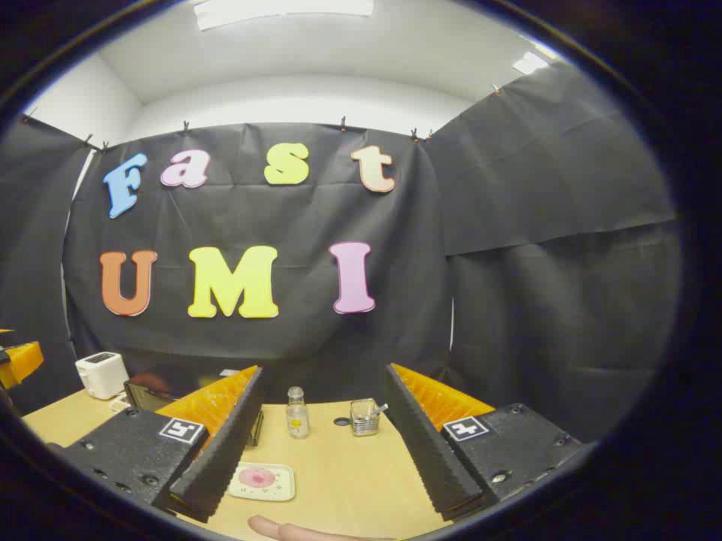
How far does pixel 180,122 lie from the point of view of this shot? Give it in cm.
75.7
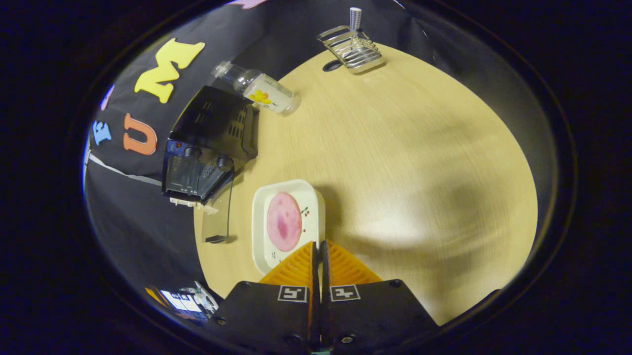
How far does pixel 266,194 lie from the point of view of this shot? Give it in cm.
22.6
